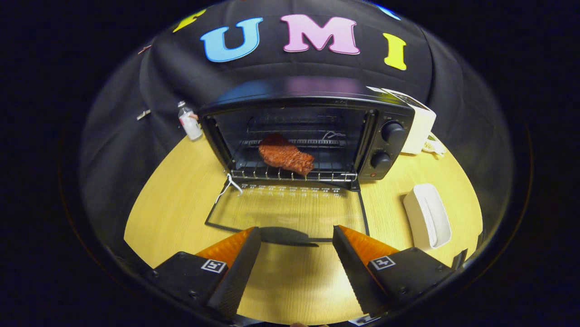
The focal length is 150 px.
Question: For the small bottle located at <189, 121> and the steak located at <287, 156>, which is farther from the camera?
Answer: the small bottle

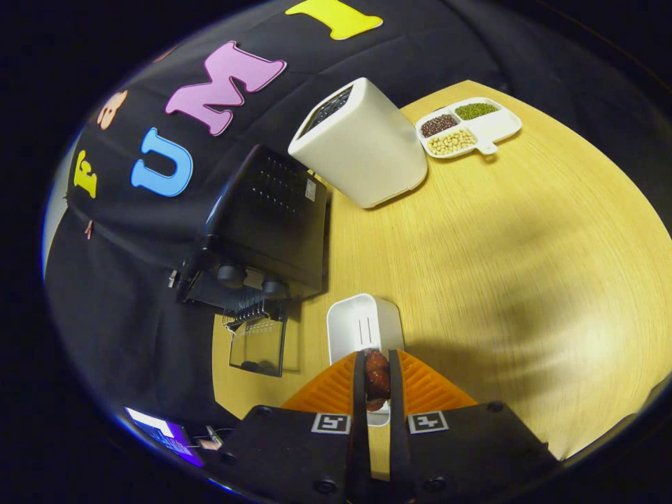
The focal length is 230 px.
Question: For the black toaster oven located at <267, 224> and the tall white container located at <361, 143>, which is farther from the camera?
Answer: the black toaster oven

